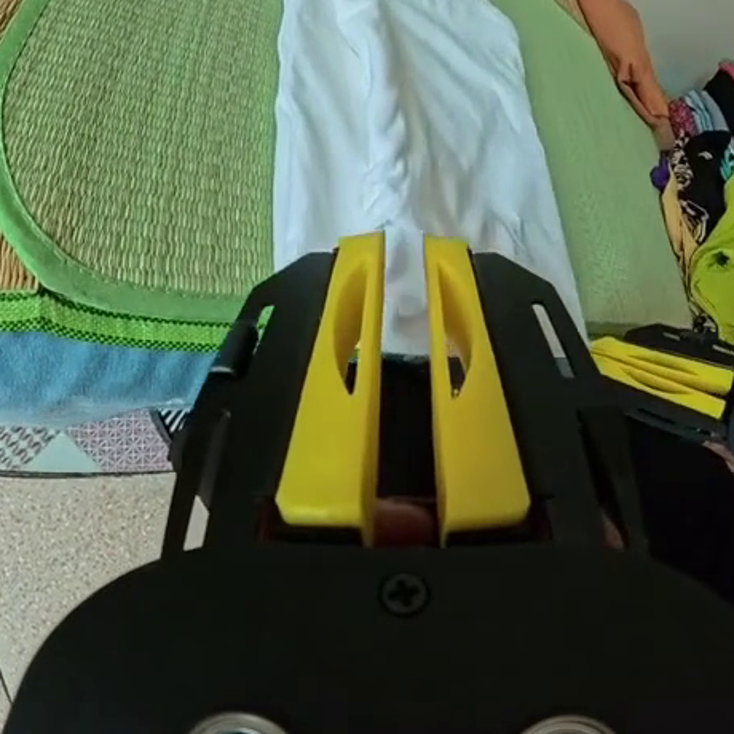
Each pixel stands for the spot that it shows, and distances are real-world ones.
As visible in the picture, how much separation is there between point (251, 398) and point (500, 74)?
45.0cm

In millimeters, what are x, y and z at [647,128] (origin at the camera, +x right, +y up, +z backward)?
(705, 564, -870)

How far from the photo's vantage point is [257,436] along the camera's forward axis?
0.078 meters

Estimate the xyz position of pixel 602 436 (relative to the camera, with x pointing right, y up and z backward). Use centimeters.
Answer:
(4.1, -1.4, -7.4)

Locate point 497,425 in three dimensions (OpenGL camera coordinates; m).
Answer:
(0.022, -0.011, -0.077)

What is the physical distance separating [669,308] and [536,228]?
428 millimetres

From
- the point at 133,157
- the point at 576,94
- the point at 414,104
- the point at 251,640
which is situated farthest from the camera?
the point at 576,94

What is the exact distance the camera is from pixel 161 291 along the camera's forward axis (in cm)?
19.0

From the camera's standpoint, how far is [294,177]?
227 millimetres

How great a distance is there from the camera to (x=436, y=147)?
306 mm

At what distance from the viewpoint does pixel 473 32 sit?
364mm

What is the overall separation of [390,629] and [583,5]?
4.110 feet

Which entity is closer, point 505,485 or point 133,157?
point 505,485

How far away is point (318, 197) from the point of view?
23.3 cm

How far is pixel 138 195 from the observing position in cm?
18.6

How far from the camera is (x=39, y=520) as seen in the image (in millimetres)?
572

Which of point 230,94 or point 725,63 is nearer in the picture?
point 230,94

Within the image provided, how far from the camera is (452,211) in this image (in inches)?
11.92

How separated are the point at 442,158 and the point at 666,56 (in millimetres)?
1538

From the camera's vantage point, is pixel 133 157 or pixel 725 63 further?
pixel 725 63

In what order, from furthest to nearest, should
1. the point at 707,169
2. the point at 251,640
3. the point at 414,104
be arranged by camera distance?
the point at 707,169 → the point at 414,104 → the point at 251,640

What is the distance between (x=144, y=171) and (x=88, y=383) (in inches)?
4.10

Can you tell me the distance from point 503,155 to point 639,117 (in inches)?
32.25
